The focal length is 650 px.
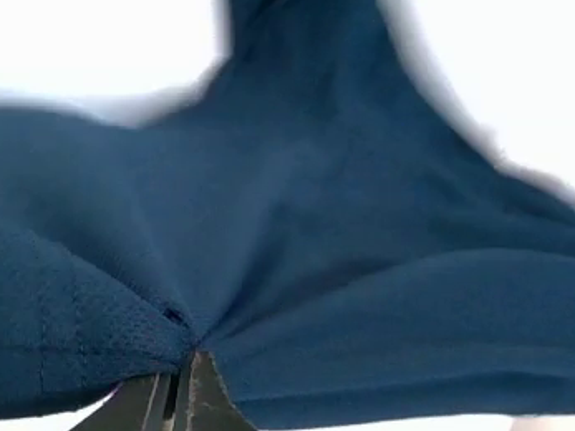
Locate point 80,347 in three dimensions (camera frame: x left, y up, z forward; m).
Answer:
(0.042, -0.026, 0.126)

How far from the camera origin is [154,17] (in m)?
0.40

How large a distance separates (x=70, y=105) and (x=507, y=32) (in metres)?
0.44

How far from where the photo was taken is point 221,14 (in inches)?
16.93

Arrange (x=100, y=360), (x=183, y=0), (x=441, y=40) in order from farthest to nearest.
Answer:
(x=441, y=40) → (x=183, y=0) → (x=100, y=360)

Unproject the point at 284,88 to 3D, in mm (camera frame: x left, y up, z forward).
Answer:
(4, 85, 459)

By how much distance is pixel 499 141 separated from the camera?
67.5 centimetres

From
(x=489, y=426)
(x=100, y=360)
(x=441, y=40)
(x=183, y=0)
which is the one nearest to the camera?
(x=100, y=360)

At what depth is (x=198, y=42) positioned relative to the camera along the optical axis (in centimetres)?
42.2

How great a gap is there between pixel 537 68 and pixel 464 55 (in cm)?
12.0

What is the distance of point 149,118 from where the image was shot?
0.41 meters

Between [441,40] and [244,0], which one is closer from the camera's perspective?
[244,0]

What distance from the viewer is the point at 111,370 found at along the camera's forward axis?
0.12 metres

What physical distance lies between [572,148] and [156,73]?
1.719 ft

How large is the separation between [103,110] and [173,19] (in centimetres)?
7.2

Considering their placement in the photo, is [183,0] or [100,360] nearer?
[100,360]

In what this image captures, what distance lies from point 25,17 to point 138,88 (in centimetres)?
7.8

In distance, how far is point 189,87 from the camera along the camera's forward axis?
424 mm

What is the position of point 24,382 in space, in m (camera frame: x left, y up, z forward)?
(0.053, -0.033, 0.123)

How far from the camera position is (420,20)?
55.7 centimetres

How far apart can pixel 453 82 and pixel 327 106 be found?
18.3 cm

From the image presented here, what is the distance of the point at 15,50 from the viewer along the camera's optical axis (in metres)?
0.34
